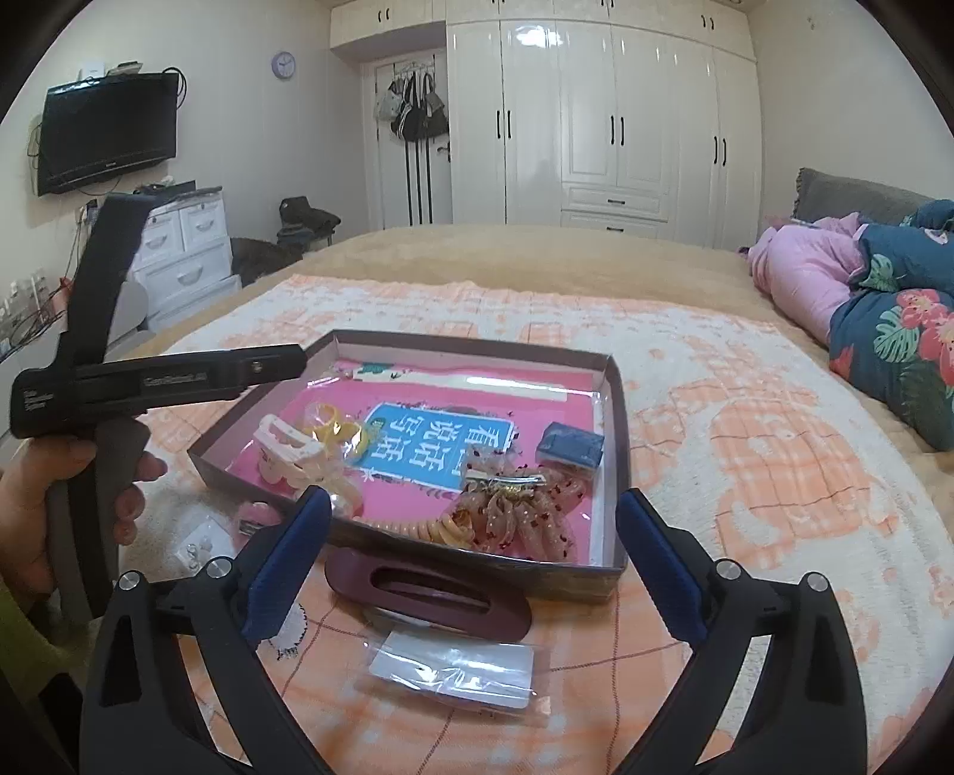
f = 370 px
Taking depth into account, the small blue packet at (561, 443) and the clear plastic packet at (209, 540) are twenty-four centimetres apart.
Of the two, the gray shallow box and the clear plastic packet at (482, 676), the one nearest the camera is the clear plastic packet.
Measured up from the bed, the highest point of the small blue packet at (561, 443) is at three centimetres.
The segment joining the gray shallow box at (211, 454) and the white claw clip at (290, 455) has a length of eight centimetres.
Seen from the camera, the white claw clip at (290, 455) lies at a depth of twenty-three centimetres.
